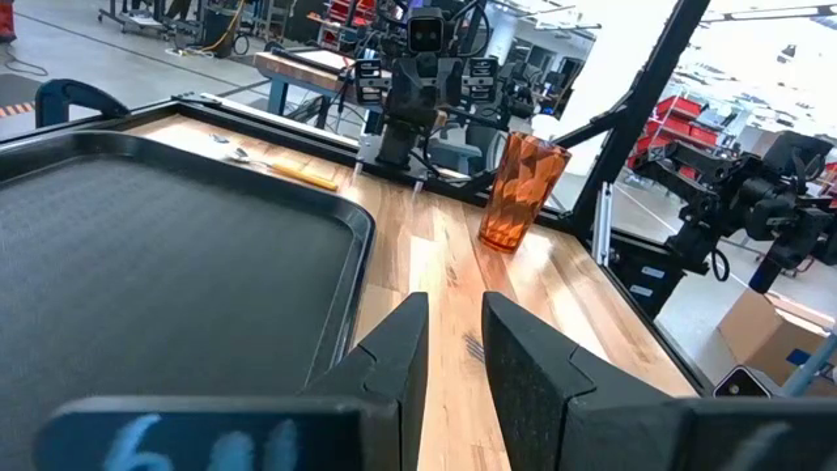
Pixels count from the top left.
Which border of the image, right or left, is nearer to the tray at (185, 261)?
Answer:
left
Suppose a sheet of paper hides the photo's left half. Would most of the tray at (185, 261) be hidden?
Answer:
yes
